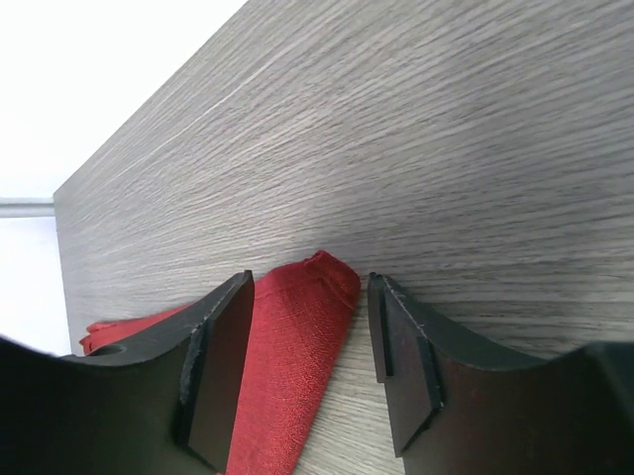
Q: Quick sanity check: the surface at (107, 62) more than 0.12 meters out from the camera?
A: Yes.
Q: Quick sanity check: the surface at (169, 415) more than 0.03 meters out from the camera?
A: Yes.
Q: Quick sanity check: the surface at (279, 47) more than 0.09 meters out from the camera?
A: Yes.
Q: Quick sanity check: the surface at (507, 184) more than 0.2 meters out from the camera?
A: No.
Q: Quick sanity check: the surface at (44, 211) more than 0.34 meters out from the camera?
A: Yes.
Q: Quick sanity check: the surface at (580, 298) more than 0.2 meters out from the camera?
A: No.
